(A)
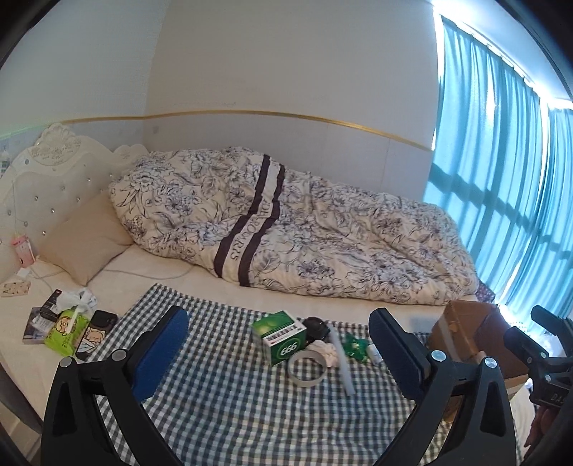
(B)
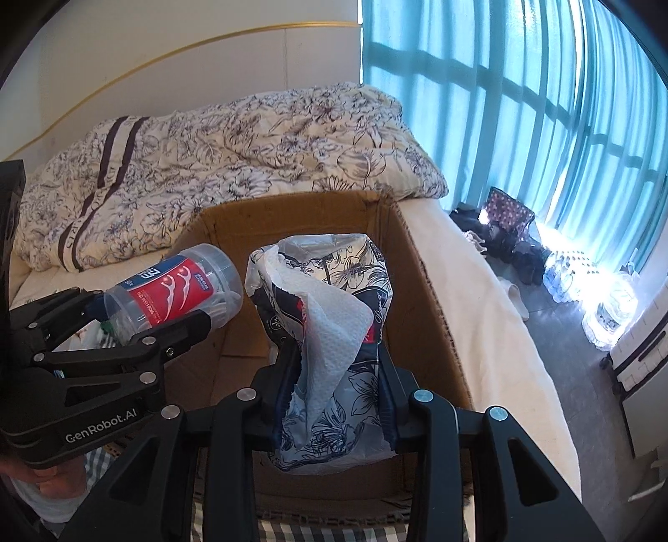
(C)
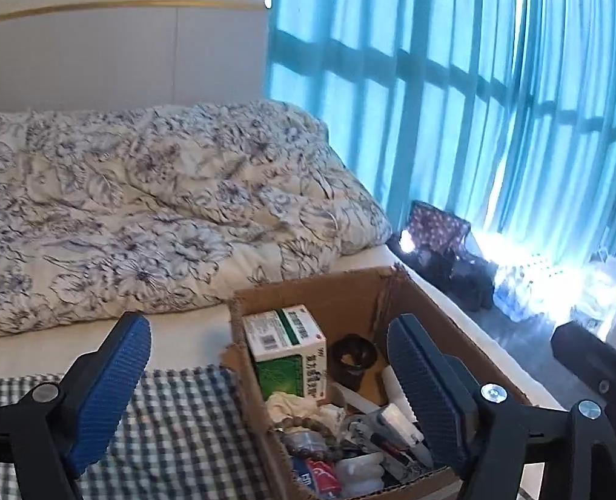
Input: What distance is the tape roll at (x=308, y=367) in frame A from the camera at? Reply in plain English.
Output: 0.432 m or so.
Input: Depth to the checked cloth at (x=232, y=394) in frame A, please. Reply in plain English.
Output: Roughly 0.353 m from the viewpoint.
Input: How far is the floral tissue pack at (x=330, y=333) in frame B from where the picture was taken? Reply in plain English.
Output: 0.091 m, roughly.
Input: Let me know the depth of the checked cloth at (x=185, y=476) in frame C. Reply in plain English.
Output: I'd say 0.342 m.
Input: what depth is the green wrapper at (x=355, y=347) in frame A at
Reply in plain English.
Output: Roughly 0.458 m.
